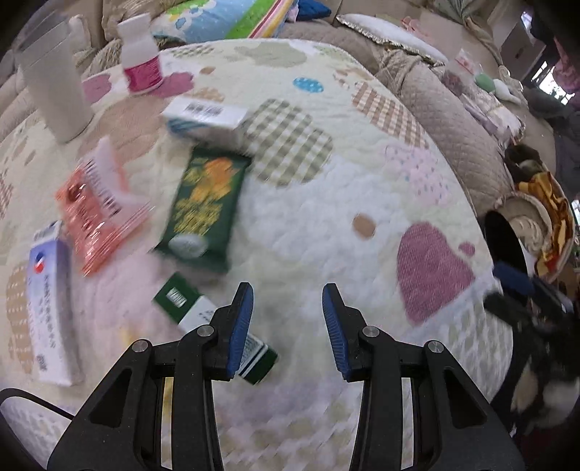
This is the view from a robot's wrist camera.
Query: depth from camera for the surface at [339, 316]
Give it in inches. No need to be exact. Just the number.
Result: 3
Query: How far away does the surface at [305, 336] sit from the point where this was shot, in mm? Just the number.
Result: 132
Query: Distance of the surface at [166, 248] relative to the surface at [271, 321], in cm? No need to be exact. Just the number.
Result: 8
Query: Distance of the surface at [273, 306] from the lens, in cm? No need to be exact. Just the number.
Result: 14
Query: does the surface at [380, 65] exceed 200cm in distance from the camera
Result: no
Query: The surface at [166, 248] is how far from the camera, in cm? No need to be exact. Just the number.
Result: 12
